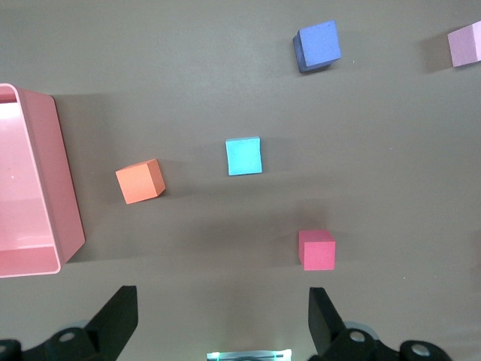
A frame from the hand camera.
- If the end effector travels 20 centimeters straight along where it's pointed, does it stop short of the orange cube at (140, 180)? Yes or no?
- Yes.
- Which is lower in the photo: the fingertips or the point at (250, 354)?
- The point at (250, 354).
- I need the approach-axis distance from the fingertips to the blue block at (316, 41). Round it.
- 33 centimeters.
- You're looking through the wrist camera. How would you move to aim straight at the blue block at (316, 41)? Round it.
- Right by 13 centimeters, up by 26 centimeters.
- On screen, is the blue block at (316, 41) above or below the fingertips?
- Above.
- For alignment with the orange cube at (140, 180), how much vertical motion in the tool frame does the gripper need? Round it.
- Up by 4 centimeters.
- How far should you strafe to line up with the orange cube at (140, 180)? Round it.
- Left by 17 centimeters.
